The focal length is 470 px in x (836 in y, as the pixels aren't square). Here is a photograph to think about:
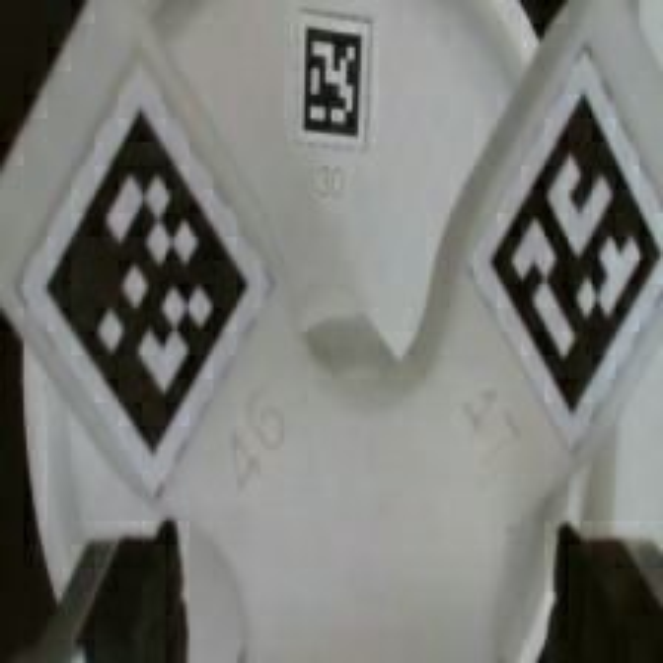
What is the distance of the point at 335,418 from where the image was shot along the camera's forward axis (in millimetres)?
71

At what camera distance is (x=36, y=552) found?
0.590 ft

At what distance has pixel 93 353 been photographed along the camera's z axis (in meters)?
0.067

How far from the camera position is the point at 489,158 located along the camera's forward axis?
7.6 centimetres

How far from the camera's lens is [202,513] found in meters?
0.070

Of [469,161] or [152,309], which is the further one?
[469,161]

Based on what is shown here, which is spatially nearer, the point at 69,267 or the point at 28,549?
the point at 69,267

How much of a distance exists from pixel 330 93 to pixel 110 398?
12.0 centimetres

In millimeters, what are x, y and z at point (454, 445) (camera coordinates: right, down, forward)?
(18, 10, 73)

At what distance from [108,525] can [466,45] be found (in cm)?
16.4

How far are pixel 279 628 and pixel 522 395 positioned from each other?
1.69 inches

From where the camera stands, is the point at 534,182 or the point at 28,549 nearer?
the point at 534,182

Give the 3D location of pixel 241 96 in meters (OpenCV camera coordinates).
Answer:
(-0.034, -0.046, 0.167)

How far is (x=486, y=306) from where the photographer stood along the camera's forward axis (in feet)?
0.234

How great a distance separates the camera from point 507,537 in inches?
2.96

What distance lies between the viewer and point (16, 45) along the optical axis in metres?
0.164

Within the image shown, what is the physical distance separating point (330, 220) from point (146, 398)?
113mm

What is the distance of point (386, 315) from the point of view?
180mm

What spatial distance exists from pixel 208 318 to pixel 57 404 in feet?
0.412

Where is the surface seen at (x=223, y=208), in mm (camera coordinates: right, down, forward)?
(-16, -9, 66)
